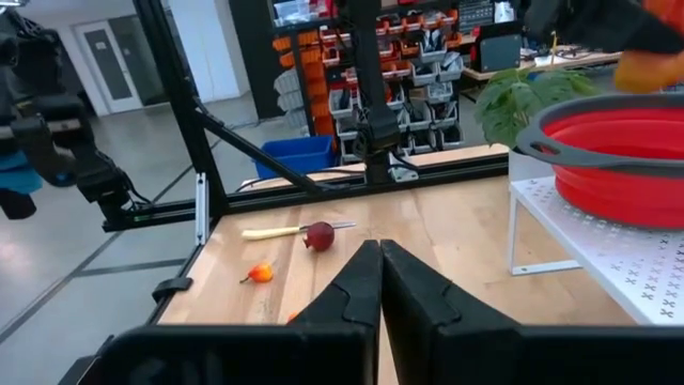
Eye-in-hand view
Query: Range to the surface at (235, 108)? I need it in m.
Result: Roughly 4.894 meters.
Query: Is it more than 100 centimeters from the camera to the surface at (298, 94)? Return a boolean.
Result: True
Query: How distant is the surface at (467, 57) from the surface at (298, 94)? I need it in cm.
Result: Roughly 125.0 centimeters.
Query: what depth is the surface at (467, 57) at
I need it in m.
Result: Roughly 2.356 meters.
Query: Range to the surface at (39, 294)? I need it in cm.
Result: Roughly 200.7 centimeters.
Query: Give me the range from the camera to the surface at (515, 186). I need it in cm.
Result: Roughly 41.2 centimeters.
